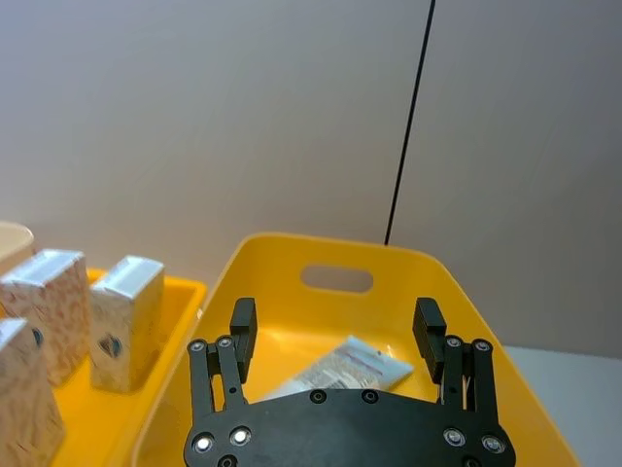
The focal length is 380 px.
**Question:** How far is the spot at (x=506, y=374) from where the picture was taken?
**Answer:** 9.7 in

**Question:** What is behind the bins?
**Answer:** A plain, light grey wall

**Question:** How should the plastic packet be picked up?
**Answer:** Gently, pinching it without tearing

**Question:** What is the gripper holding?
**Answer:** The gripper isn't holding anything; its jaws are open and empty.

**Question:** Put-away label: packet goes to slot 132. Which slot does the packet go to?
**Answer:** Slot 132

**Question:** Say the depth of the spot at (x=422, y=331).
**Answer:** 6.2 in

